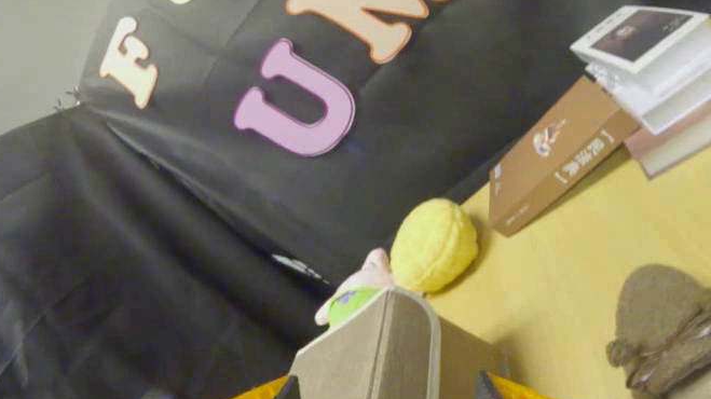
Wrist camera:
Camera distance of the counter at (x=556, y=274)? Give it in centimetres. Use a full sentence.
The estimated depth of the counter at (x=556, y=274) from the camera is 36.7 cm.

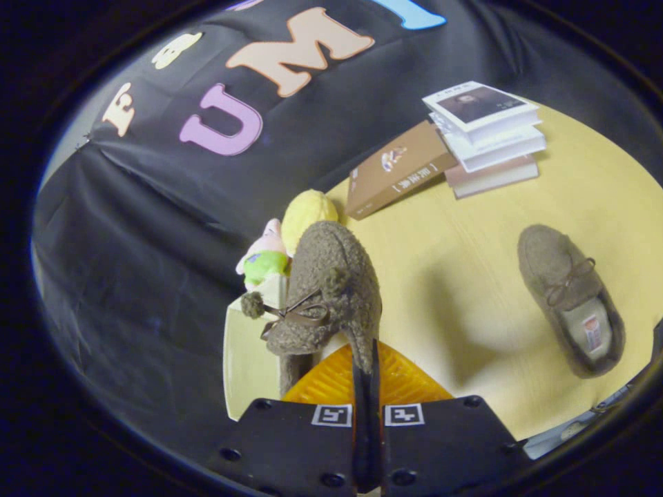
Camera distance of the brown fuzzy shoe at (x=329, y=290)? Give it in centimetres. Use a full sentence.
The estimated depth of the brown fuzzy shoe at (x=329, y=290) from the camera is 12.6 cm.

